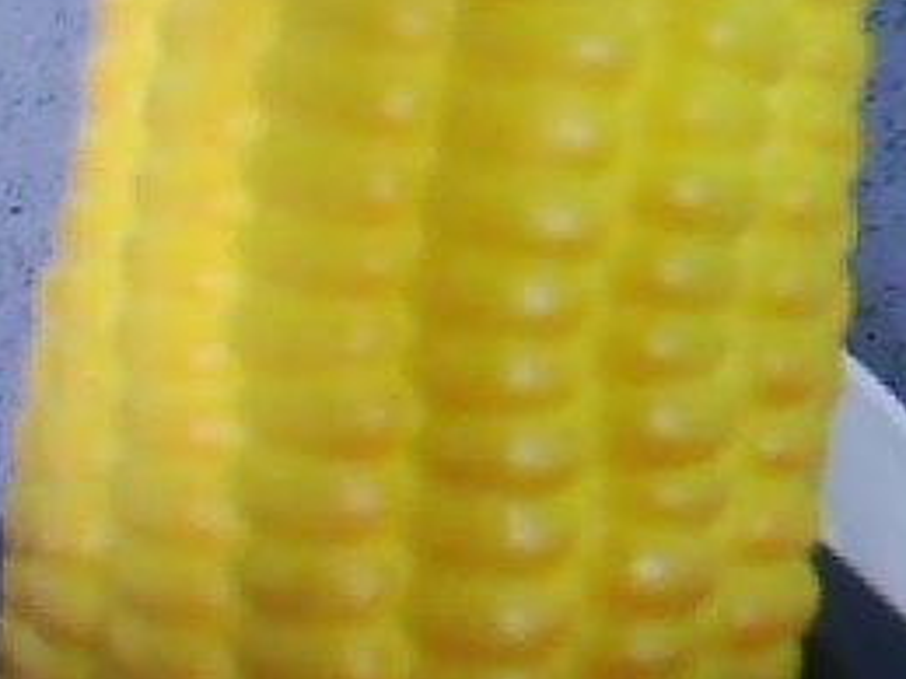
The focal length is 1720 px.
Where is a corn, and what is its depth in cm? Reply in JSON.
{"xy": [407, 593], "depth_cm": 7.9}
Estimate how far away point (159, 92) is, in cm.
8.4
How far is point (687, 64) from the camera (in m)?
0.082
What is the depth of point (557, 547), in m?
0.081
